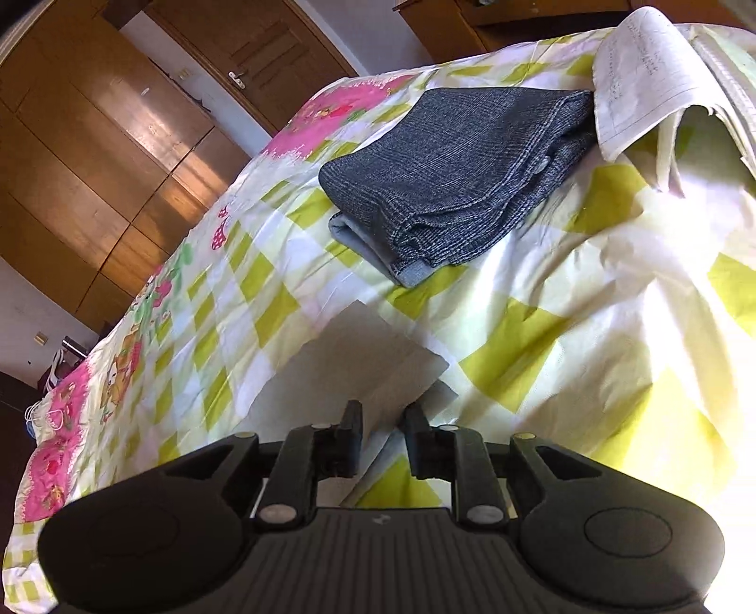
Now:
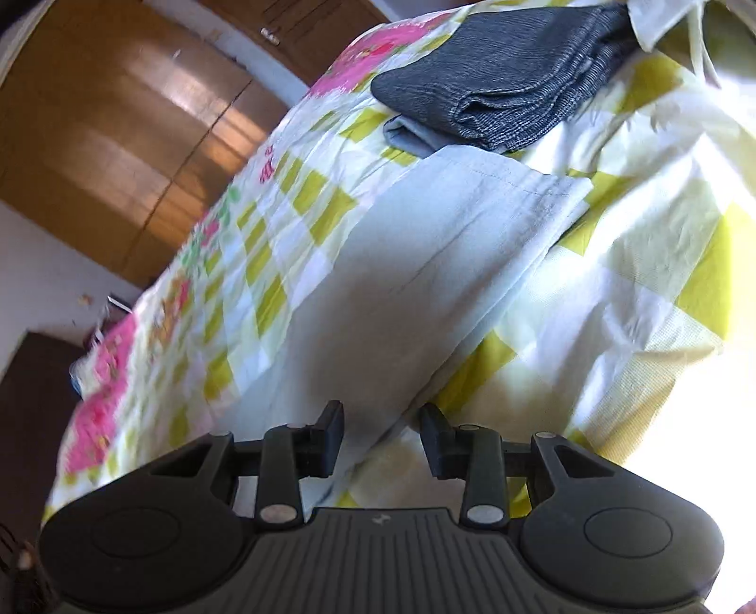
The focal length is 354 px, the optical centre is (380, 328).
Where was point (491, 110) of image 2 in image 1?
[435, 229]
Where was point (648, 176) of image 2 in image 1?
[589, 328]
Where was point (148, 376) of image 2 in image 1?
[101, 435]
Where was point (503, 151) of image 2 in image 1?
[446, 265]
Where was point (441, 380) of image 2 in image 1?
hidden
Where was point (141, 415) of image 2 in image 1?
[96, 475]
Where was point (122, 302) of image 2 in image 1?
[76, 346]
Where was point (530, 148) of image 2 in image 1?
[474, 263]
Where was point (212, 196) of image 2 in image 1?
[168, 244]
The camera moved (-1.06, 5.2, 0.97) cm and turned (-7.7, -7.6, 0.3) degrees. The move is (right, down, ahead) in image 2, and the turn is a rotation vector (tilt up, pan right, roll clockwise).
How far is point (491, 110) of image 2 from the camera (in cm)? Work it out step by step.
Same point in image 1: (435, 229)
Lens distortion: too large to triangulate
Depth by eye ≈ 19.7 cm
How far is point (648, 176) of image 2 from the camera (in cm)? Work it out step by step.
Same point in image 1: (589, 328)
Lens distortion: too large to triangulate
Depth by eye ≈ 11.8 cm
